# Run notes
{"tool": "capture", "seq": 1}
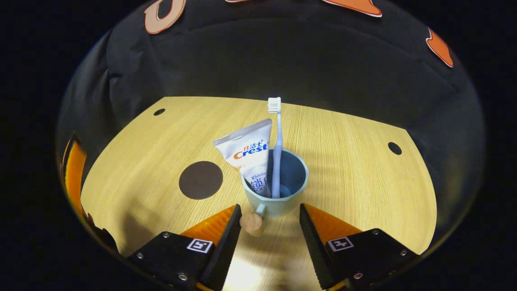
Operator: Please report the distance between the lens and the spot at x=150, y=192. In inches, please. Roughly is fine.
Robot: 9
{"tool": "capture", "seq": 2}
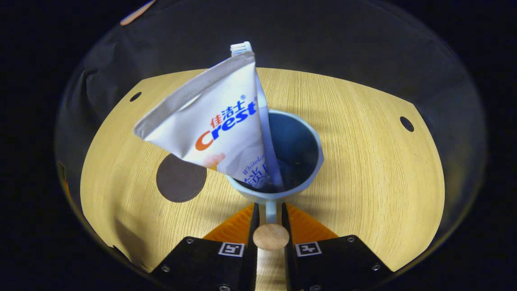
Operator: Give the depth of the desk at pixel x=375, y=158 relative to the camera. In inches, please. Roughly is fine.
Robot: 7
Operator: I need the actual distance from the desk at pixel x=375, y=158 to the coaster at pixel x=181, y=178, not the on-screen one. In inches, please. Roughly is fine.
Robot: 12
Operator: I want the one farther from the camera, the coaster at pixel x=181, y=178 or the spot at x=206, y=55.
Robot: spot at x=206, y=55
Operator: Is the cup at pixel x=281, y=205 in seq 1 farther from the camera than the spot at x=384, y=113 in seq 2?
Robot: no
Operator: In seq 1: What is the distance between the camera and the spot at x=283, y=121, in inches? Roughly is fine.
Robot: 15
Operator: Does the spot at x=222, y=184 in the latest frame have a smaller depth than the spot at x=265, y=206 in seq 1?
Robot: no
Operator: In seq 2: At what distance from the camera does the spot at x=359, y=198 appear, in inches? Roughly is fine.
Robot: 6
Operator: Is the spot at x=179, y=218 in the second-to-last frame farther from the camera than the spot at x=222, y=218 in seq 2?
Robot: yes
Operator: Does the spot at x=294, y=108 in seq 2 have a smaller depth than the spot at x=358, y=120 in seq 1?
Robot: yes
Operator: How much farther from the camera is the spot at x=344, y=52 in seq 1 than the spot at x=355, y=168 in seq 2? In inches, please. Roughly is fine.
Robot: 2
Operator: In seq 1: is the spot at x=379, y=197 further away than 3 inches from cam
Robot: yes
